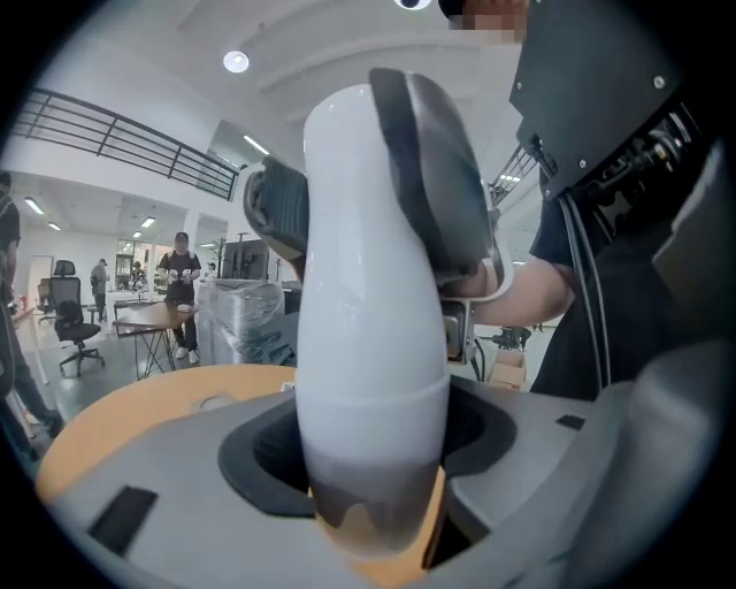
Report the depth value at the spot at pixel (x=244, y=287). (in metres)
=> Its depth is about 1.530m.
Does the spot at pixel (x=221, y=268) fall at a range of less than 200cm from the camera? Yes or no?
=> no
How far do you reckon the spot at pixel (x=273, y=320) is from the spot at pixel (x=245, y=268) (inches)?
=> It's about 102.6in.
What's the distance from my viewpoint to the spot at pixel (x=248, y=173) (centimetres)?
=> That's 429.1cm.
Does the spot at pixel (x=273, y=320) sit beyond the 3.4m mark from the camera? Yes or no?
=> no
